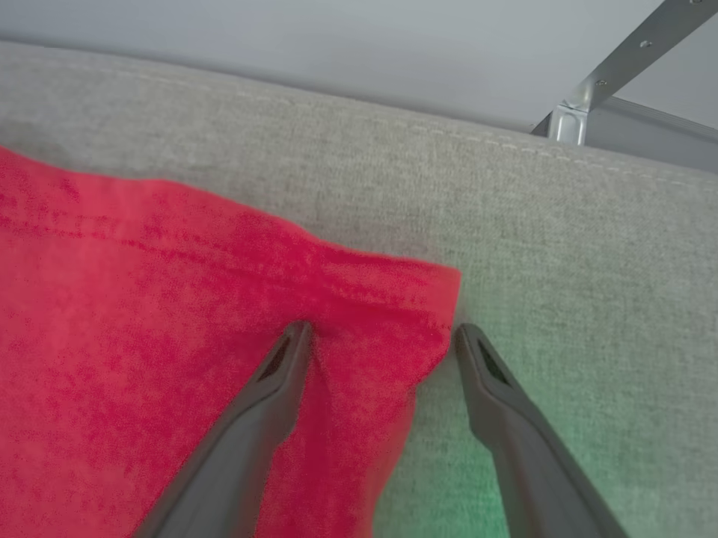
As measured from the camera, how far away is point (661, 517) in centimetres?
10.4

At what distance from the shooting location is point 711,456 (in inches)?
4.23

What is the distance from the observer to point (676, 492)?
0.345 ft

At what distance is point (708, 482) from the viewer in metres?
0.105

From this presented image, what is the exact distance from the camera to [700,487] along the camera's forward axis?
105mm
